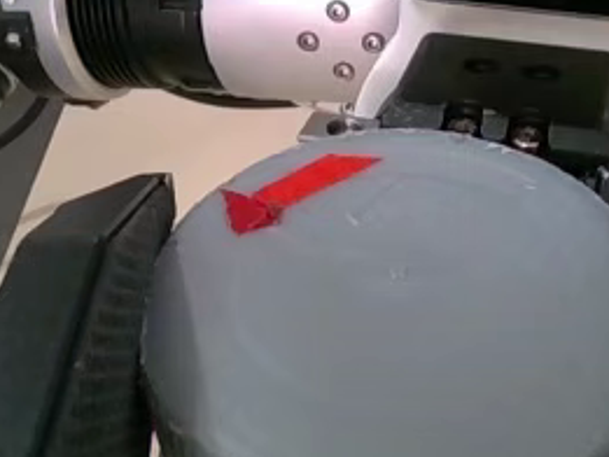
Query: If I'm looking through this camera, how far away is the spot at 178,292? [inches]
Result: About 3.4 in from the camera.
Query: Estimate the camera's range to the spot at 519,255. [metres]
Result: Somewhere near 0.085 m.
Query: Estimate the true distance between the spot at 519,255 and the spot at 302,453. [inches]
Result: 1.1 in or so.
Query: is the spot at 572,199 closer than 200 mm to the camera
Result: yes
